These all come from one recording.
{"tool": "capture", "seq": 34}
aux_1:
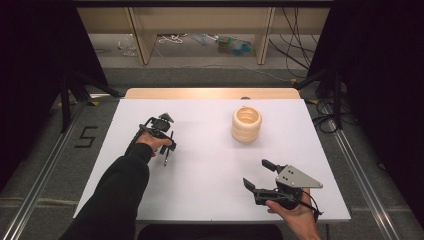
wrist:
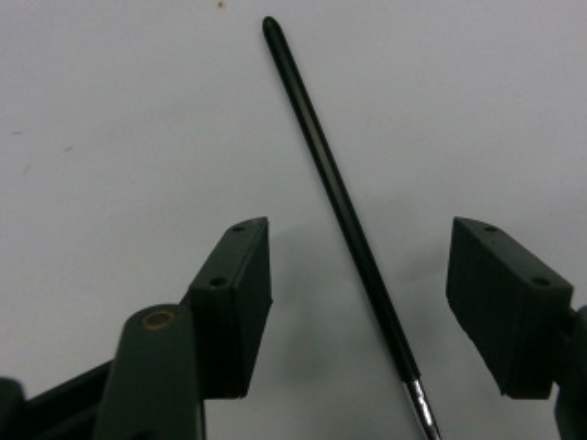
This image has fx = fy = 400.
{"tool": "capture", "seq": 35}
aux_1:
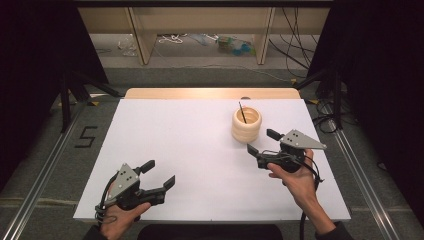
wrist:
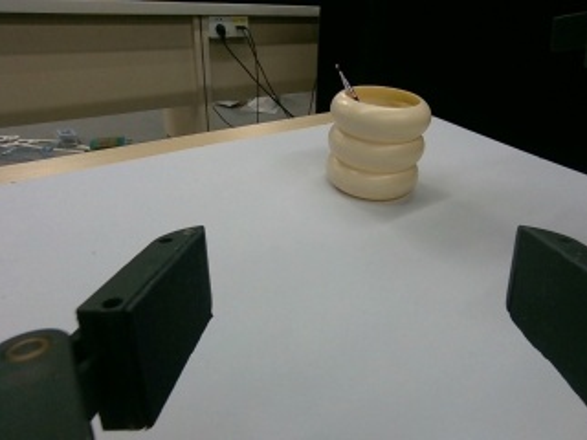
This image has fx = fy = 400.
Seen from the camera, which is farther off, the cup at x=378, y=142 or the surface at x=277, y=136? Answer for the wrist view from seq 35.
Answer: surface at x=277, y=136
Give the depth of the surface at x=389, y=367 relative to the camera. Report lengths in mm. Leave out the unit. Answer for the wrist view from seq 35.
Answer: 244
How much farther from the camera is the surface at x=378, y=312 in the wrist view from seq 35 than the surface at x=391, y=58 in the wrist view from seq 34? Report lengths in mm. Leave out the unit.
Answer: 158
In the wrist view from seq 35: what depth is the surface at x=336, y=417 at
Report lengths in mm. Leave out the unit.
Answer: 217
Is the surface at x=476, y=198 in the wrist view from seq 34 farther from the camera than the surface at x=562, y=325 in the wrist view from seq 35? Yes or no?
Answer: yes
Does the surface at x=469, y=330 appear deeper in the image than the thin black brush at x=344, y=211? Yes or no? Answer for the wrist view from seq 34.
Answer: no
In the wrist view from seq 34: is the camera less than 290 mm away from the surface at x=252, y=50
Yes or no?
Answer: yes
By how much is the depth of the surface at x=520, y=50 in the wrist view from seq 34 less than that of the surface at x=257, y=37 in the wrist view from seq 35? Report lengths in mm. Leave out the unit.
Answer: 1571
